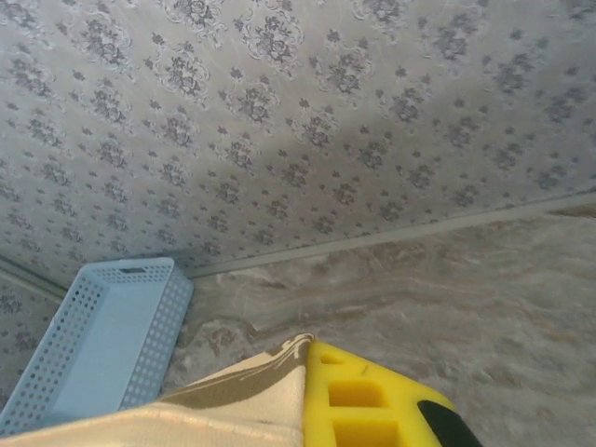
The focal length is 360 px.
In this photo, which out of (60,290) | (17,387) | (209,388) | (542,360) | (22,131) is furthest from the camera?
(60,290)

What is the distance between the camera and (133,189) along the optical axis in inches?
22.71

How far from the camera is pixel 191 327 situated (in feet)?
2.164

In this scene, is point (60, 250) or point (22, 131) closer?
point (22, 131)

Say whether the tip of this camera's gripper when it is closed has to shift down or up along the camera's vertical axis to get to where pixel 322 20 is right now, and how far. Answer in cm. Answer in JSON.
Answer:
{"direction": "up", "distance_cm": 23.9}

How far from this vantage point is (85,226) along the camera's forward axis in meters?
0.665

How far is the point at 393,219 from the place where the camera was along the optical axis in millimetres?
610

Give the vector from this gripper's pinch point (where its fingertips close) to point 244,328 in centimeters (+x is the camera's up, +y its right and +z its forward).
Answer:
(-14.1, -9.4, 52.2)

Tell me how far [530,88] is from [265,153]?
1.081 feet

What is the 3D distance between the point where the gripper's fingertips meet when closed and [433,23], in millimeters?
380

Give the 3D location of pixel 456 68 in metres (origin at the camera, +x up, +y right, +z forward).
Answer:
(0.171, 0.173, 0.396)

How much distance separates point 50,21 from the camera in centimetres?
37.3

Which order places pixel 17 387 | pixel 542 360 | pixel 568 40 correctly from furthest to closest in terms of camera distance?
pixel 17 387, pixel 542 360, pixel 568 40

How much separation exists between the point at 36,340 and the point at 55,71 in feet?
2.117

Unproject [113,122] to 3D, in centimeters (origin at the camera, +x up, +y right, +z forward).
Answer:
(13.3, -24.4, 47.4)

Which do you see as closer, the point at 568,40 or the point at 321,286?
the point at 568,40

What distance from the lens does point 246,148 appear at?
0.502m

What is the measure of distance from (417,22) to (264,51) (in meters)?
0.160

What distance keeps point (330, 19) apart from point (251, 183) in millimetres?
263

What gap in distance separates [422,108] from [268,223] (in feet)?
1.036

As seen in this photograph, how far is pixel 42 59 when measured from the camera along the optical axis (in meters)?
0.407

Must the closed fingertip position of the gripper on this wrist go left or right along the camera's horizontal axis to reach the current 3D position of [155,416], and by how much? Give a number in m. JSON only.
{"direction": "left", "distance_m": 0.025}

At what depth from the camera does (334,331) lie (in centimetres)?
55.1

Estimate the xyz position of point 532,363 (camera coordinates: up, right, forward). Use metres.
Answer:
(-0.168, 0.279, 0.432)

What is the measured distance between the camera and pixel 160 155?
516mm

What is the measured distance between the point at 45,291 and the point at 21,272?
6.8 cm

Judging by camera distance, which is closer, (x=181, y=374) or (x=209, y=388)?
(x=209, y=388)
